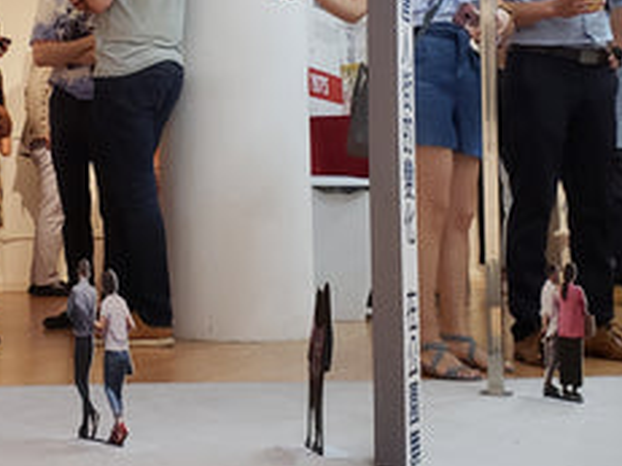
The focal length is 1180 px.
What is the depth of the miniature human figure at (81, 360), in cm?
191.8
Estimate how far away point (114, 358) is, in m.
1.904
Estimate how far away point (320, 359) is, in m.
1.870
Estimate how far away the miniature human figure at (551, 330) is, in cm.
253.5
